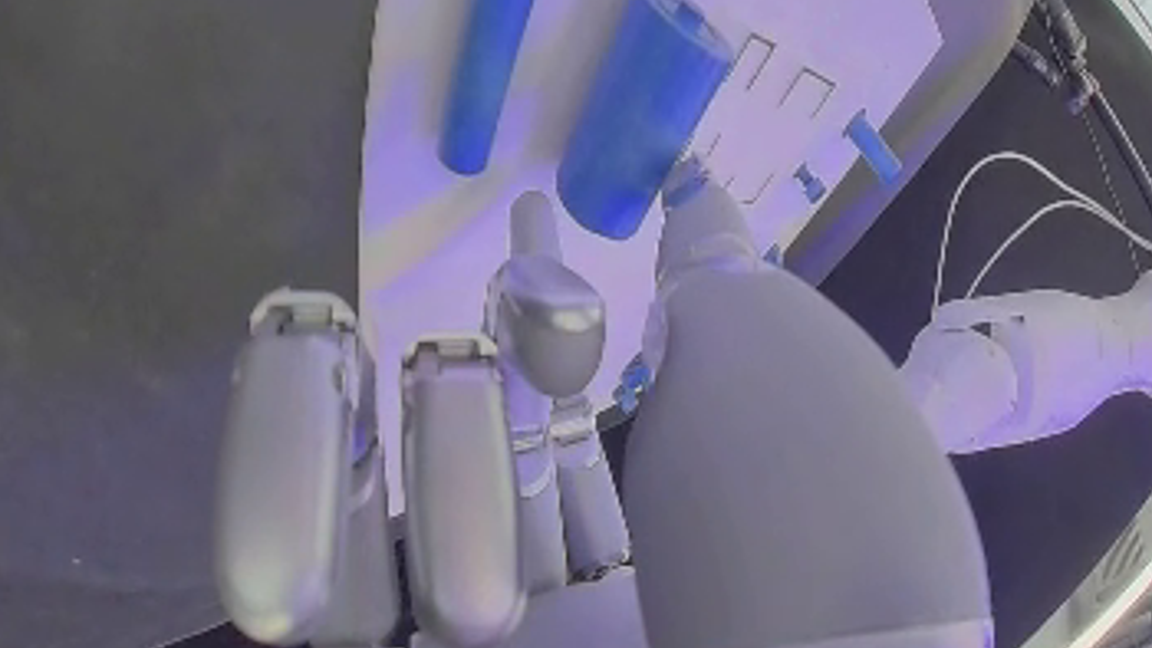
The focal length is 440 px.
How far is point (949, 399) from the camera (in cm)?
31.7
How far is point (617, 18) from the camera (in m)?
0.120
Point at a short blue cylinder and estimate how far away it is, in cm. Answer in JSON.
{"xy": [663, 67], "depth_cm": 10.8}
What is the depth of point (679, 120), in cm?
11.7
